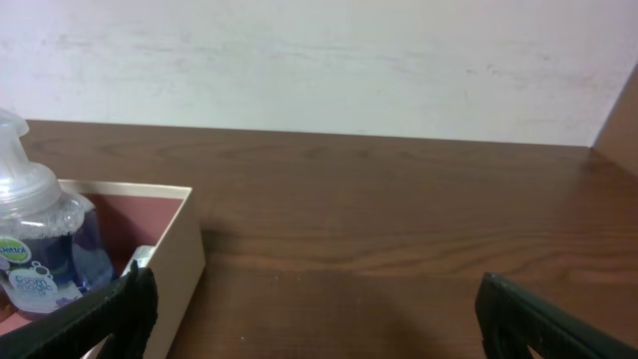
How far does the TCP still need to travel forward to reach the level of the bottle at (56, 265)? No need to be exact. 11 centimeters.
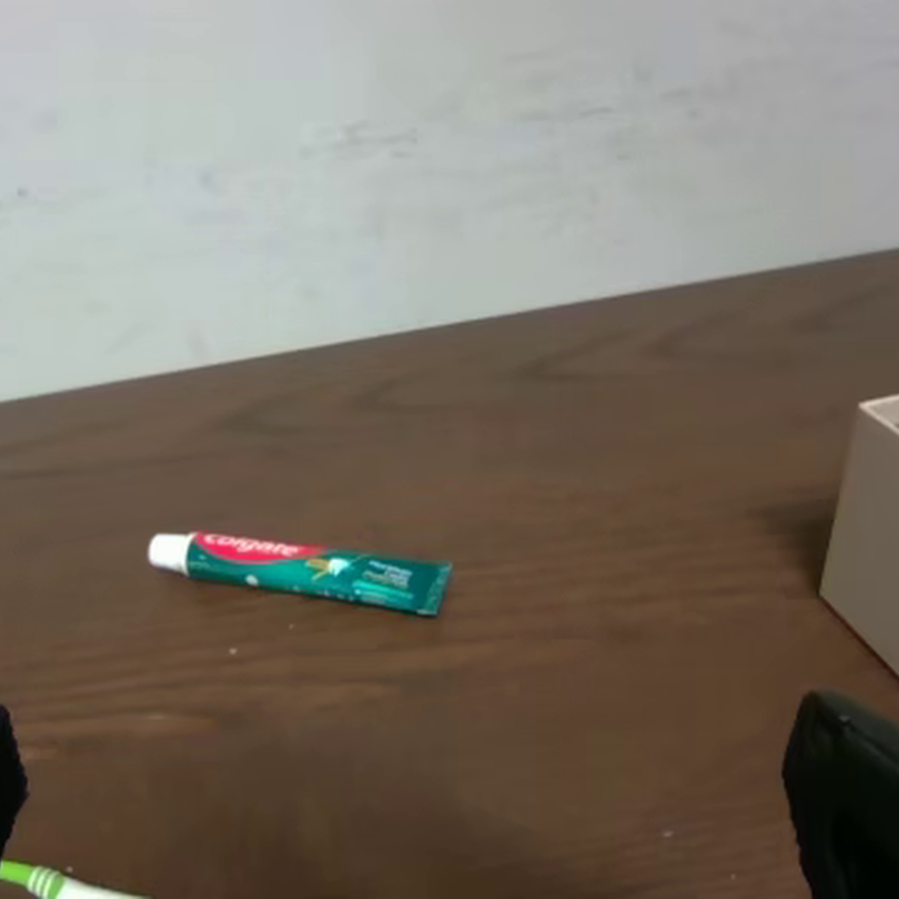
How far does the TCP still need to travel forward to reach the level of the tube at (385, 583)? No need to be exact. 23 centimeters.
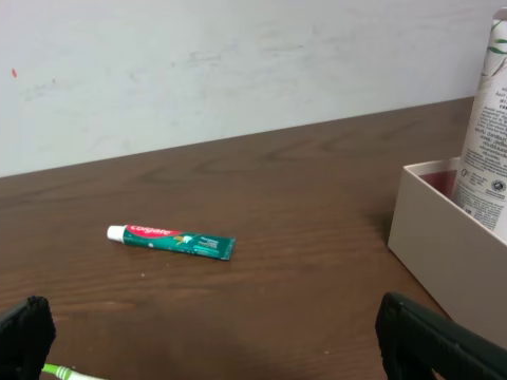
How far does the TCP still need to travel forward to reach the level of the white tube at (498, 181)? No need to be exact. 13 centimeters.
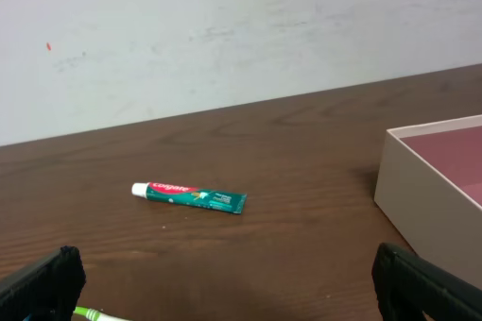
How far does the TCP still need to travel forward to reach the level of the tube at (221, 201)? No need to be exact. 23 centimeters.
